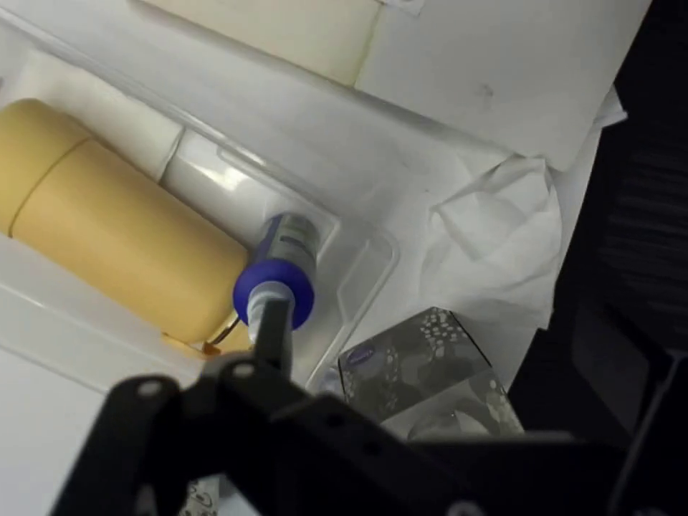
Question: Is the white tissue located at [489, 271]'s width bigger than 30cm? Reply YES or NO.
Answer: NO

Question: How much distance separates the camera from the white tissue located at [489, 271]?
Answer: Roughly 0.474m.

